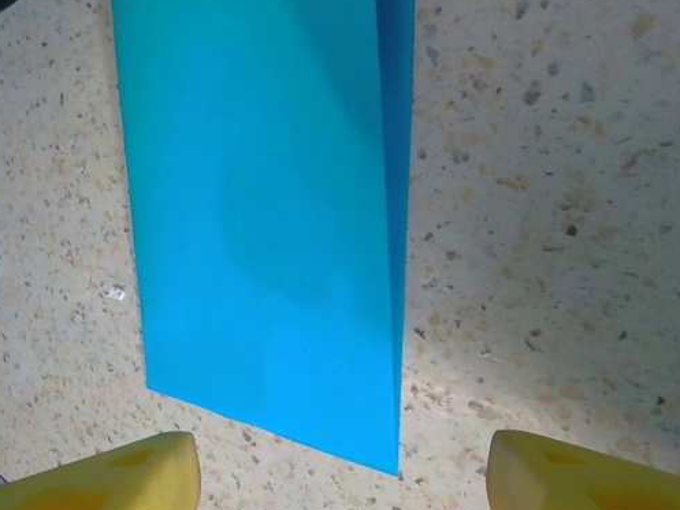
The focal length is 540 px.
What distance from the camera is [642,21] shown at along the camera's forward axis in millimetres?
94

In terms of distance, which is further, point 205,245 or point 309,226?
point 205,245

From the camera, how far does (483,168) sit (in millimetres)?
113

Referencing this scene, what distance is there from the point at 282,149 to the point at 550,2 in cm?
7.0

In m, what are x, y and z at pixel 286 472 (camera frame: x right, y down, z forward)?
(-0.016, 0.064, 0.155)

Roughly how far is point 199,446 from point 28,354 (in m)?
0.110

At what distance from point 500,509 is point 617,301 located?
0.146 feet

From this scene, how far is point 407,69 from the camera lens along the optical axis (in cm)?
11.8

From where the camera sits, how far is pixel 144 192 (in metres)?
0.174

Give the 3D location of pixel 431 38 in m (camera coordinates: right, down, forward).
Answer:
(0.020, -0.046, 0.115)

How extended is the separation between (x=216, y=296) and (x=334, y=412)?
0.050 m

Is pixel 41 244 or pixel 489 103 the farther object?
pixel 41 244

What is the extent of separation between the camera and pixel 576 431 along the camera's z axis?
0.109m

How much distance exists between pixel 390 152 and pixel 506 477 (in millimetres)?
72

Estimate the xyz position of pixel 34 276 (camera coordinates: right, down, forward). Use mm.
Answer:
(-128, 9, 222)

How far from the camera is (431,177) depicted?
0.119 m

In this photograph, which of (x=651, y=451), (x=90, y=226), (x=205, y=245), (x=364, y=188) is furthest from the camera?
(x=90, y=226)

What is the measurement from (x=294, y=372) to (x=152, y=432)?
76mm

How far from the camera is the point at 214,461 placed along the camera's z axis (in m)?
0.173

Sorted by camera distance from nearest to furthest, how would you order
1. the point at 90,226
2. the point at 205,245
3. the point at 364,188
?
the point at 364,188 → the point at 205,245 → the point at 90,226

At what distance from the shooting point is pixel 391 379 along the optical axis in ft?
0.430

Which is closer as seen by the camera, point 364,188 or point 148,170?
point 364,188

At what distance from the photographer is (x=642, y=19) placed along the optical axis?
0.308 ft
